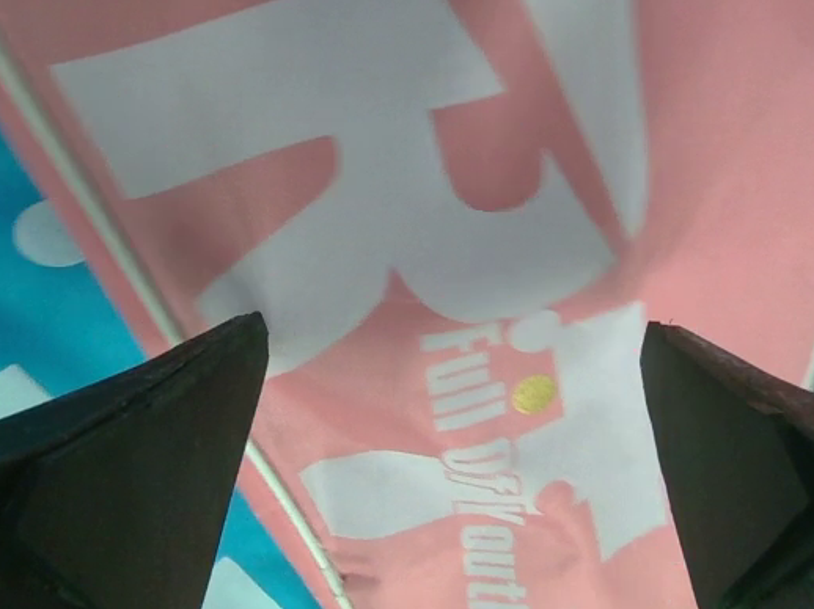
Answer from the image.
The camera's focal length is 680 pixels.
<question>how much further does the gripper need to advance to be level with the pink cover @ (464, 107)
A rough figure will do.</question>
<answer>Measured along the approach axis, the fingertips are short of the pink cover @ (464, 107) by 0.02 meters.</answer>
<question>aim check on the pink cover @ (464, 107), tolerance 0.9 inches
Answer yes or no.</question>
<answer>No</answer>
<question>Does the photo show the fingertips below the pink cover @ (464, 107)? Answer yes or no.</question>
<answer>Yes.</answer>
